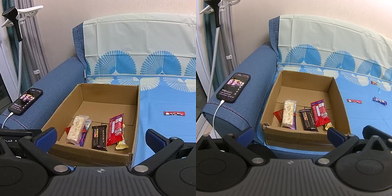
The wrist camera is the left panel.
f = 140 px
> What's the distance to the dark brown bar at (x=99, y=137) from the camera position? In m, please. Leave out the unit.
0.452
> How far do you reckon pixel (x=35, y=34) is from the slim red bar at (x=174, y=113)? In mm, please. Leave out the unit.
1177
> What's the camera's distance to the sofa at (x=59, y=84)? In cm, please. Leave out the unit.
63.6
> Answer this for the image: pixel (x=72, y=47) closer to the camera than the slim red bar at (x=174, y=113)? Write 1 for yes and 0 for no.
0
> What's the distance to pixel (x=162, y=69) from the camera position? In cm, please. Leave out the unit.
77.7
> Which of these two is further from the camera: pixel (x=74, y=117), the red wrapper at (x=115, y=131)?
pixel (x=74, y=117)
